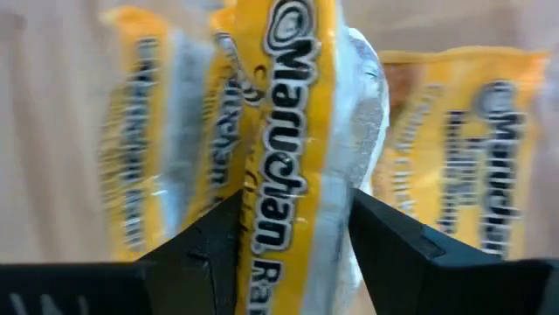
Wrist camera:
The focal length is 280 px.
**Question:** From where this photo was taken, how far away is the point at (257, 52)?
**Answer:** Roughly 0.084 m.

**Question:** From the camera, how far is the point at (331, 253)?
**Answer:** It's roughly 0.089 m from the lens.

**Question:** What's the depth of the point at (167, 122) in this frame?
**Answer:** Depth: 0.140 m.

**Question:** Check which of the point at (449, 150) and the point at (56, 62) is farther from the camera.
**Answer:** The point at (56, 62) lies farther out.

